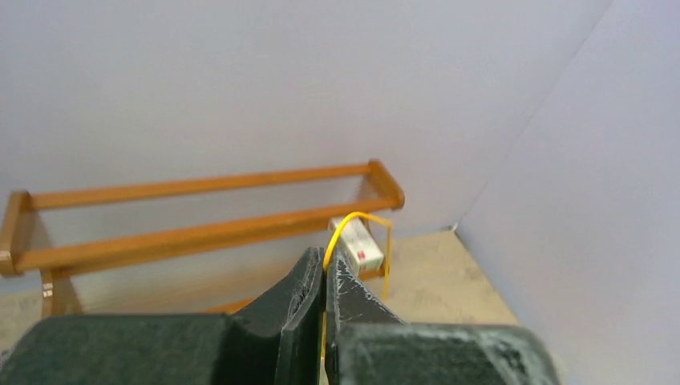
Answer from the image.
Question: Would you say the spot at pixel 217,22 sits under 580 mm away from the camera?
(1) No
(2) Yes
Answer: (2) Yes

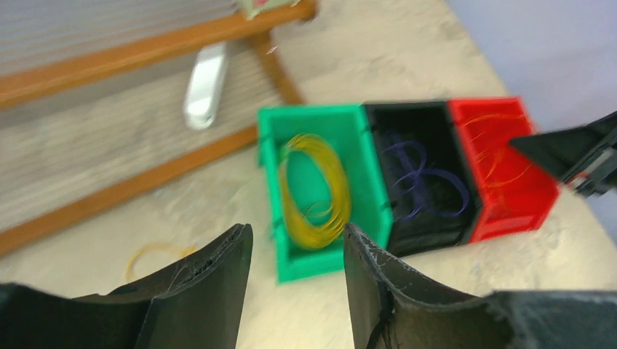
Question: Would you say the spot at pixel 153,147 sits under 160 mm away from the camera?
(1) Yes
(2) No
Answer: (2) No

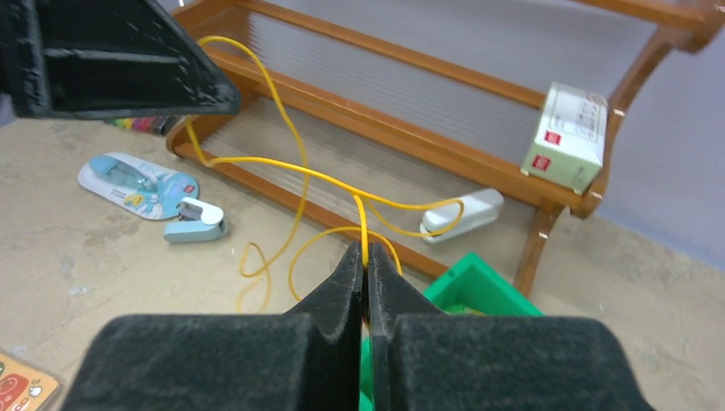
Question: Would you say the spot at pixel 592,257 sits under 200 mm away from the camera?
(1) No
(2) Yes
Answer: (1) No

